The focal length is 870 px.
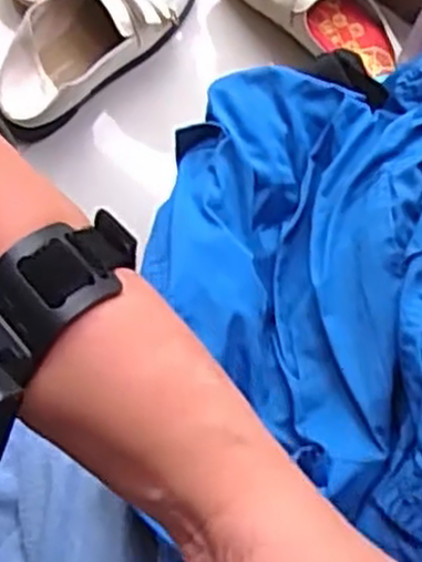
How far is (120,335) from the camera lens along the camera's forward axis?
305mm

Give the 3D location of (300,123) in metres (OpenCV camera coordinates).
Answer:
(0.068, -0.119, 0.656)

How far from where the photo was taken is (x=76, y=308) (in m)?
0.30

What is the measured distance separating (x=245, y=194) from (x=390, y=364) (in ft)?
0.51

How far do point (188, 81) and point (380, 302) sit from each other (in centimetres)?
91.8

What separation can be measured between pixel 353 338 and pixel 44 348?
32.2 cm

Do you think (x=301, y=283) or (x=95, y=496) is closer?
(x=301, y=283)

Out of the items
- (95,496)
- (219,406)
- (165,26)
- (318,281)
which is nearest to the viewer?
(219,406)

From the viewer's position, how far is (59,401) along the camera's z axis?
1.009ft

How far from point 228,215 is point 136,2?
0.29 m

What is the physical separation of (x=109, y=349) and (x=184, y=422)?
1.38 inches

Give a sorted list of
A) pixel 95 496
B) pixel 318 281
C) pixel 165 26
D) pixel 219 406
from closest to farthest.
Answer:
pixel 219 406 < pixel 318 281 < pixel 95 496 < pixel 165 26

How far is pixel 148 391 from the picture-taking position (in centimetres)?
29.9

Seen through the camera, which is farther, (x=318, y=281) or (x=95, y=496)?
(x=95, y=496)

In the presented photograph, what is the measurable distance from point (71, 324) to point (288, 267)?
350 mm

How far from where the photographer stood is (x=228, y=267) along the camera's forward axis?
602mm

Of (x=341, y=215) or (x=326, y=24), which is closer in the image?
(x=341, y=215)

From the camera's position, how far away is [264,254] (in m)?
0.64

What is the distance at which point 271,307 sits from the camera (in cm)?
64.1

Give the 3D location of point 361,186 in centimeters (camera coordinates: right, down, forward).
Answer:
(10.5, -6.7, 61.7)

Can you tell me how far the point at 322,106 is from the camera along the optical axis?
0.65 meters

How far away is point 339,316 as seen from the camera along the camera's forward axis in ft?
1.95

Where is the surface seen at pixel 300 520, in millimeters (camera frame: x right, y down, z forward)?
(27, 73, 282)
